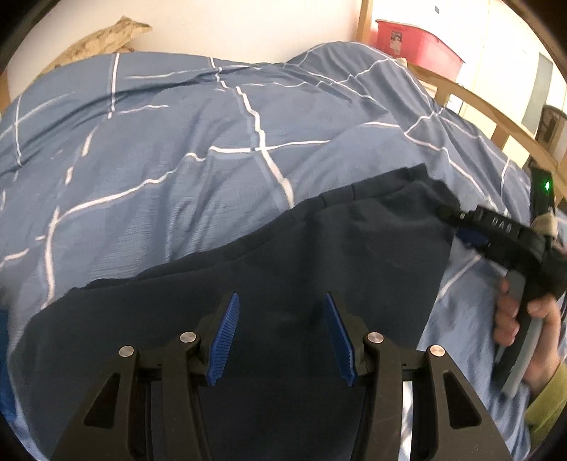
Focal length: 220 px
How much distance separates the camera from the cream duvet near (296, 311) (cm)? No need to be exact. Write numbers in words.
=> Not in frame
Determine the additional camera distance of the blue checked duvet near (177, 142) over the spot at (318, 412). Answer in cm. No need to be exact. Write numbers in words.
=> Sixteen centimetres
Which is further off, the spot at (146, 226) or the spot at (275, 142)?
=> The spot at (275, 142)
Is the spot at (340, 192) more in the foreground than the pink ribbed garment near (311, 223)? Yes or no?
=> Not in view
